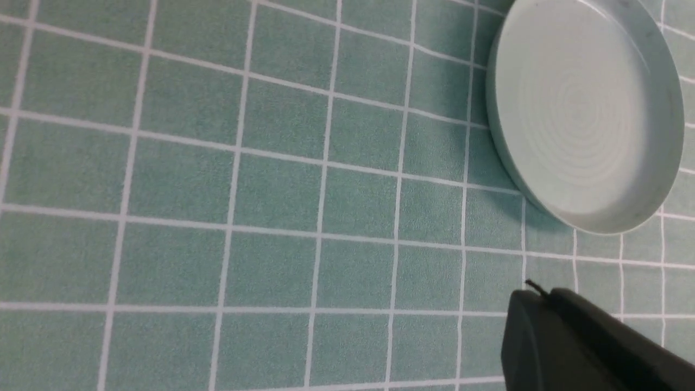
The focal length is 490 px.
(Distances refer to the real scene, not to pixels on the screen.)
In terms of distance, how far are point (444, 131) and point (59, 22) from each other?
0.689 ft

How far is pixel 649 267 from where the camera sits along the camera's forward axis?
37.6cm

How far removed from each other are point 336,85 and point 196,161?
0.089 m

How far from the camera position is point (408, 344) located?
0.920ft

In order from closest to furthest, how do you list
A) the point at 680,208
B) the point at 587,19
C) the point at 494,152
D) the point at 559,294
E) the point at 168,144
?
1. the point at 559,294
2. the point at 168,144
3. the point at 494,152
4. the point at 587,19
5. the point at 680,208

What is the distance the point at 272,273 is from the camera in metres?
0.251

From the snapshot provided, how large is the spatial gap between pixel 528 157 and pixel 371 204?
121 mm

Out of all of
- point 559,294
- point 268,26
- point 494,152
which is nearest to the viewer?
point 559,294

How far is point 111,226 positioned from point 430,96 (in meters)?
0.193

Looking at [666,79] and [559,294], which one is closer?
[559,294]

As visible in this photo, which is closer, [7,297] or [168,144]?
[7,297]

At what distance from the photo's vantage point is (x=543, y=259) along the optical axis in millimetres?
330

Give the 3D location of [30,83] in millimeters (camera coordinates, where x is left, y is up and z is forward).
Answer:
(138, 51, 213)

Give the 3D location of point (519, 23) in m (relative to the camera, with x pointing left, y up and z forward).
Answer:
(-0.113, 0.118, 0.327)

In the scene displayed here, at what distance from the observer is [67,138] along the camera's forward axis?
0.217m

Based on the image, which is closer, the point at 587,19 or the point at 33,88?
the point at 33,88

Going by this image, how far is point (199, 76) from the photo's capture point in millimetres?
244

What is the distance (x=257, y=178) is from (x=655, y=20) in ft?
1.196

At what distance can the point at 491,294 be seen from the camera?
309 millimetres

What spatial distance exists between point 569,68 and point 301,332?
263 millimetres

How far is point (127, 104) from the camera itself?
0.229m

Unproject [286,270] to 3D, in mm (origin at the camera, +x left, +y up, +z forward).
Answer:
(33, -36, 254)

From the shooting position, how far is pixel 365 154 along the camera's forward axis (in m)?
0.280
